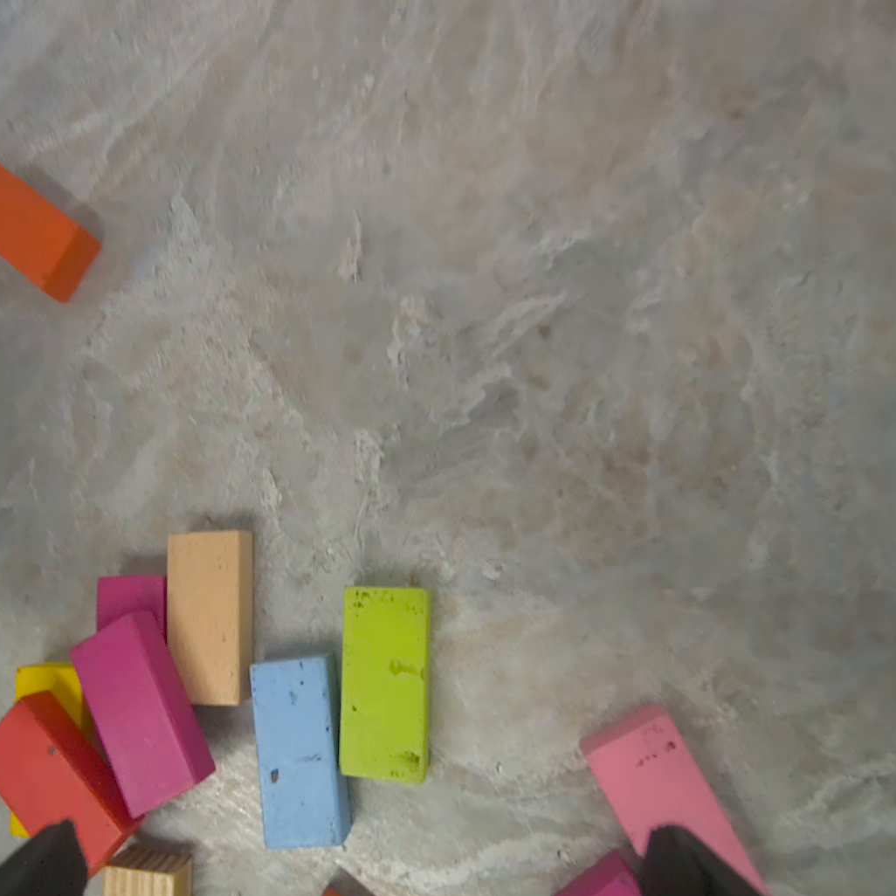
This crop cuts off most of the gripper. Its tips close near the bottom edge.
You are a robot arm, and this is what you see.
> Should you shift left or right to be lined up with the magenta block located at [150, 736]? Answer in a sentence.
For alignment with the magenta block located at [150, 736], the direction of travel is left.
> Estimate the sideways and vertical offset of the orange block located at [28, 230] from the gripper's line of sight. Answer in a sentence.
Pointing the fingers straight at the orange block located at [28, 230] calls for a shift of 5.8 inches left and 3.2 inches up.
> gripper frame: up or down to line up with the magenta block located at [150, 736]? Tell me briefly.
Move the gripper down.
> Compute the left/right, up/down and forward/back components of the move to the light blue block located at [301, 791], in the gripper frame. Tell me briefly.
Move 1.1 inches left, 3.3 inches down and 3.3 inches forward.
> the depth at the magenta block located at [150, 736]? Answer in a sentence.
From where the picture was taken, the magenta block located at [150, 736] is about 8.1 inches away.
